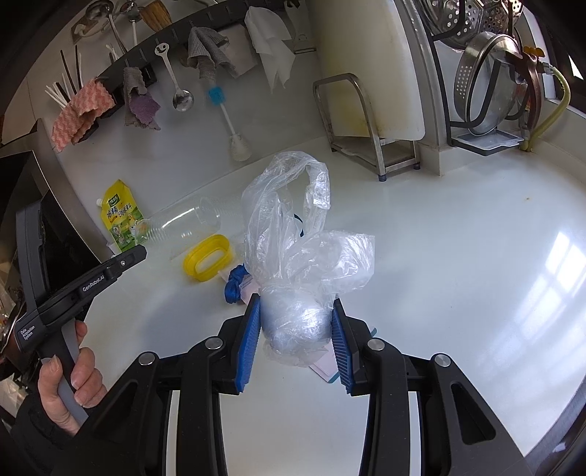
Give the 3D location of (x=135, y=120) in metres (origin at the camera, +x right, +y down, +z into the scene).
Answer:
(-0.296, -0.242, 0.290)

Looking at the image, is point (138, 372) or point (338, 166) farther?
point (338, 166)

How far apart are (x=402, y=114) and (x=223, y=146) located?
377mm

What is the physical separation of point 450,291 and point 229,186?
0.47 metres

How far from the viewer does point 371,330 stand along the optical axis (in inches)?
6.23

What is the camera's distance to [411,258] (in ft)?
0.63

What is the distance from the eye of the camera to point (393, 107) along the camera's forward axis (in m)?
0.21

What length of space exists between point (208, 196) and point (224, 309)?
34.9 cm

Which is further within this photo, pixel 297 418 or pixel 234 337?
pixel 297 418

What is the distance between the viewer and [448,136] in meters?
0.24

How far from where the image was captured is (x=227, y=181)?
48.4 centimetres

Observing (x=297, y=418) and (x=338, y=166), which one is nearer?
(x=297, y=418)

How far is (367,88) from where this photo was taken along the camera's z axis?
0.23 m

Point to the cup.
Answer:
(180, 223)

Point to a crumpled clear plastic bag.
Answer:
(297,256)

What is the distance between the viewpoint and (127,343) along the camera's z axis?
230mm

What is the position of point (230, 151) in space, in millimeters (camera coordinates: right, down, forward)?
(-141, -218, 455)

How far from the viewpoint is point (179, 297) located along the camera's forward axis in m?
0.27

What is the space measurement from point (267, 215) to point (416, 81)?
8.74 inches
